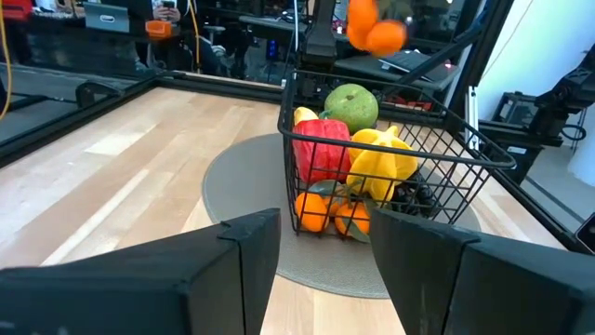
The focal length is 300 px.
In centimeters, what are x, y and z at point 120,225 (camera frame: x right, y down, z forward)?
(-18.7, 5.8, 31.1)

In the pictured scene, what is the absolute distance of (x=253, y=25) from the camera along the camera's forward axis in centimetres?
137.0

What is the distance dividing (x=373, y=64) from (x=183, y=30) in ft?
6.304

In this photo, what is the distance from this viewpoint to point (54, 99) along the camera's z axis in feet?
8.216

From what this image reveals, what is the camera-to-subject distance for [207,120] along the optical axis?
593 millimetres

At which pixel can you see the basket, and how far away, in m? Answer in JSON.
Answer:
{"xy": [437, 131], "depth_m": 0.739}

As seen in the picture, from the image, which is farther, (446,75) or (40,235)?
(446,75)

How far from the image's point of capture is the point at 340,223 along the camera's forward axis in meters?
0.332

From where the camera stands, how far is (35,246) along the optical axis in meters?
0.274

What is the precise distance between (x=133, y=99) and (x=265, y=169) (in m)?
0.386

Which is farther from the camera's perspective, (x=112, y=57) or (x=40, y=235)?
(x=112, y=57)

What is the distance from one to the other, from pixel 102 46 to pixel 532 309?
12.148 ft

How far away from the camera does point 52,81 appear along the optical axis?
292.6 centimetres

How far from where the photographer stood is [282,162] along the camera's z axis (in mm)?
479

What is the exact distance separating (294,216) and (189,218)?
0.119 m

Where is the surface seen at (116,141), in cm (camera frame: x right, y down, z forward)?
(-28.4, -4.4, 46.2)

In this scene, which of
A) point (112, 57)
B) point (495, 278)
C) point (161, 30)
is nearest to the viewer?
point (495, 278)

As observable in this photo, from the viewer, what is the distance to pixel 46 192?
0.339 meters
